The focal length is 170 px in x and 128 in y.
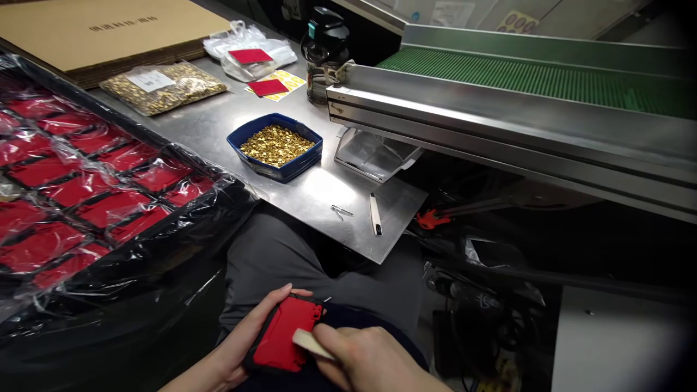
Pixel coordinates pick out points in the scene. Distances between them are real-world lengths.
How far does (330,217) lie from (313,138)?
254 mm

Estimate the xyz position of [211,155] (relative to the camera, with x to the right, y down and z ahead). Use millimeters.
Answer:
(-328, -131, 411)

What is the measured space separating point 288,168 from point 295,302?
0.315 m

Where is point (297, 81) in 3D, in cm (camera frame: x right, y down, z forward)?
(-16.1, -50.4, 55.8)

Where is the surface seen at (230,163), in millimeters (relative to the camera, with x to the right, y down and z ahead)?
(-283, -105, 415)

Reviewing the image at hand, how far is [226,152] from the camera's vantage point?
0.419 meters

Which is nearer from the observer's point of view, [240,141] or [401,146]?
[240,141]

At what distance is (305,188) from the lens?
0.427m

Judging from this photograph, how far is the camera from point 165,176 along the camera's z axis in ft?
1.111

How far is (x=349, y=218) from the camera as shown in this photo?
0.404 meters

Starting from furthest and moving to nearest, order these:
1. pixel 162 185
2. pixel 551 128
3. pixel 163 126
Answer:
pixel 163 126
pixel 162 185
pixel 551 128

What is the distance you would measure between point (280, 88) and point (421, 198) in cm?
62.1

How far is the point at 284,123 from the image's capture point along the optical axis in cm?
41.8

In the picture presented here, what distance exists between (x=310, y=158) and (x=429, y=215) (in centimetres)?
40.9

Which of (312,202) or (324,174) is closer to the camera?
(312,202)

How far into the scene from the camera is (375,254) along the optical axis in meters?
0.386

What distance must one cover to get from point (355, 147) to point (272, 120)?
0.735ft

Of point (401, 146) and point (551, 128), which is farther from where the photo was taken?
point (401, 146)

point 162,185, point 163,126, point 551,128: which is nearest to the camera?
point 551,128

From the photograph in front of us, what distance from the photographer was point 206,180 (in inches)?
13.64

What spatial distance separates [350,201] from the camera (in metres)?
0.428

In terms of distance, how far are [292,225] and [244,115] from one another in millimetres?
435

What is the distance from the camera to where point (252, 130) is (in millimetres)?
390
